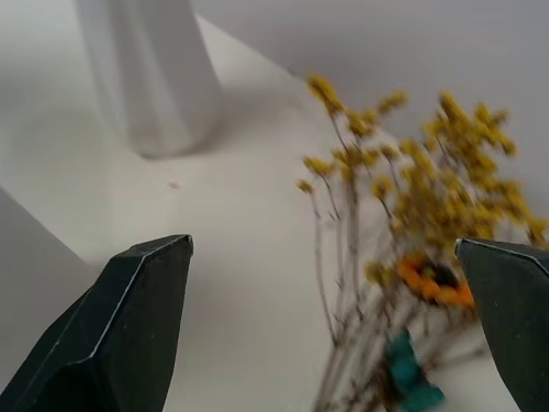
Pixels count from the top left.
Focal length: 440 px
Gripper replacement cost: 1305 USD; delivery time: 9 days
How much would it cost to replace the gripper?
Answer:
Replacing the gripper would cost 1305 USD.
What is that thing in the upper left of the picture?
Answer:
It is a smooth white object that narrows toward its base, perhaps a vase.
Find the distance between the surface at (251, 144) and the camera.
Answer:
30.1 centimetres.
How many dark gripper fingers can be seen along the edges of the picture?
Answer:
There are two dark gripper fingers in view.
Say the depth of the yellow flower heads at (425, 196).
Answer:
Looks like 20.2 centimetres.
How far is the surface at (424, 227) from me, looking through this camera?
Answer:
That's 20.5 centimetres.
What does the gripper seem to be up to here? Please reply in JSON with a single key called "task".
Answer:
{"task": "reaching toward a bunch of dried flowers, possibly to pick them up"}
